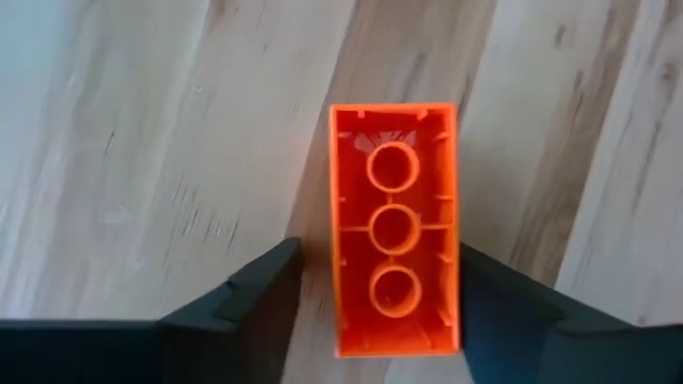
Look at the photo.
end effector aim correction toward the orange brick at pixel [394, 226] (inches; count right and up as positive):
0.1, 0.7
